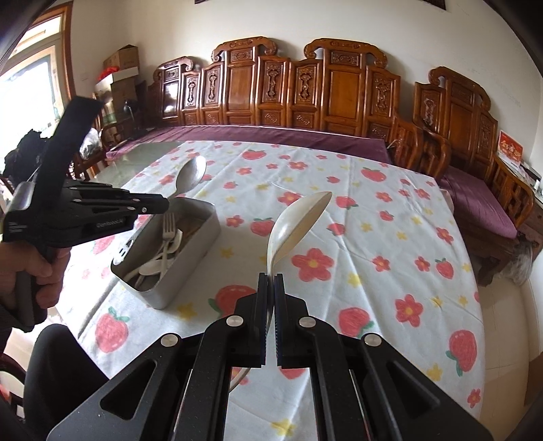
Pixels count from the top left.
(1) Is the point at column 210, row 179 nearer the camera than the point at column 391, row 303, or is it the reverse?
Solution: The point at column 391, row 303
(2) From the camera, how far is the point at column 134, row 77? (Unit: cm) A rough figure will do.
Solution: Approximately 130 cm
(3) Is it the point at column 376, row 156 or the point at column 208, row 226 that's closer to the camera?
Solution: The point at column 208, row 226
